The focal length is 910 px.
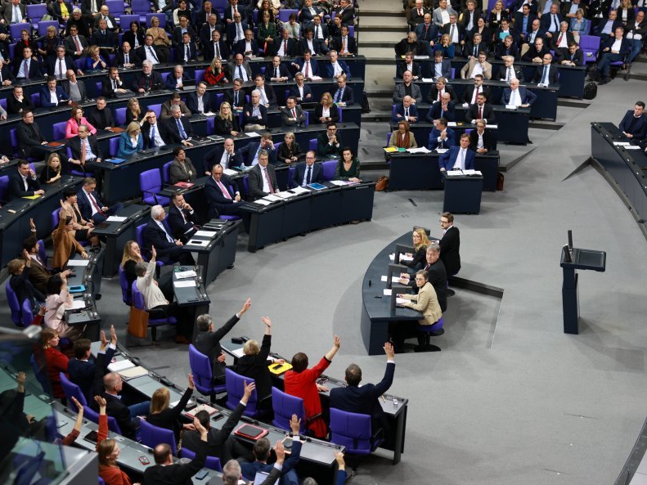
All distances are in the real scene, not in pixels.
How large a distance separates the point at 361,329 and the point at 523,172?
24.2 feet

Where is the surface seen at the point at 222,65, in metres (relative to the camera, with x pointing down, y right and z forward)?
(-3.80, -2.16, 19.48)

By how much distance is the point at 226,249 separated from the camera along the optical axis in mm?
14034

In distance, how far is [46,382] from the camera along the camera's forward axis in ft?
16.7

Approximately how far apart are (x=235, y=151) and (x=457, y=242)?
5.01 m

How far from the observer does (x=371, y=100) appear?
71.8 feet

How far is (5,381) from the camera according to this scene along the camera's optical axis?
474cm

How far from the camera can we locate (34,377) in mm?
4972

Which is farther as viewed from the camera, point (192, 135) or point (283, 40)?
point (283, 40)

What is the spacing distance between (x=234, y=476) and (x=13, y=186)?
27.5 feet

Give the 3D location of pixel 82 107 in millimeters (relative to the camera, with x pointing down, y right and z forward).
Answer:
(-2495, -4460, 16827)

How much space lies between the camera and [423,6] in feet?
77.2

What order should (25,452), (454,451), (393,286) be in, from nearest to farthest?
(25,452) < (454,451) < (393,286)

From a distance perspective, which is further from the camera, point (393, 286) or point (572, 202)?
point (572, 202)

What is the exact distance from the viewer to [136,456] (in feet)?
26.7

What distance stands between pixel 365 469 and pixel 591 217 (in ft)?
27.3

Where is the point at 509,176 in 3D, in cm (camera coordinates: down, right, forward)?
(-133, 373, 1823)

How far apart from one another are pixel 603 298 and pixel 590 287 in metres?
0.37

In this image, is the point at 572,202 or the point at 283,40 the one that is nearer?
the point at 572,202

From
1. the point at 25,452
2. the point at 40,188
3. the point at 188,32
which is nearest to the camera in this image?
the point at 25,452

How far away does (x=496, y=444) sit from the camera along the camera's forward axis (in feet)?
32.2

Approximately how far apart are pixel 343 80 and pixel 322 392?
35.1ft

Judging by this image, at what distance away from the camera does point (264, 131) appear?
693 inches
